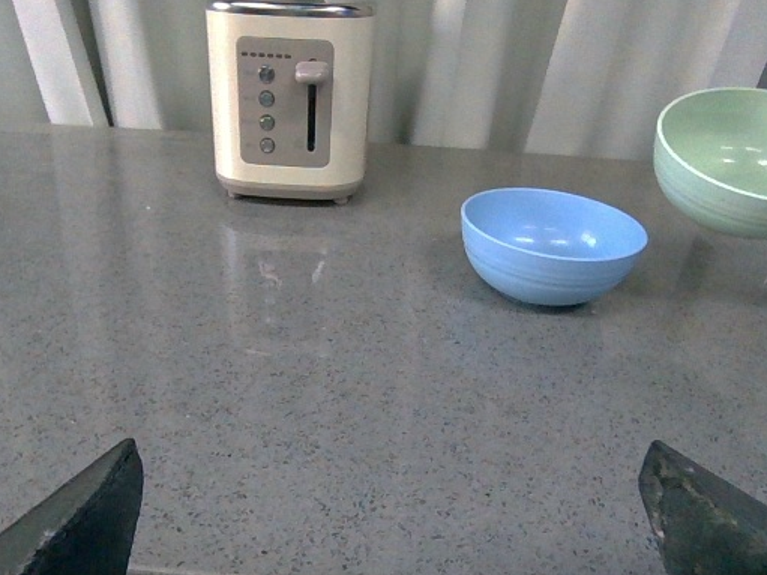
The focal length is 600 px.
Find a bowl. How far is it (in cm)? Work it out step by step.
Pixel: (545, 263)
Endpoints: (462, 237), (635, 258)
Apparent size = sqrt((635 - 462)^2 + (258 - 237)^2) = 174 px
Actual size: about 11.4 cm
Depth = focal length * actual size / apparent size = 600 * 11.4 / 174 = 39.3 cm
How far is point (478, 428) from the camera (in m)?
0.323
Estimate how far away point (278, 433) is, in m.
0.316
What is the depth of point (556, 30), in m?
0.723
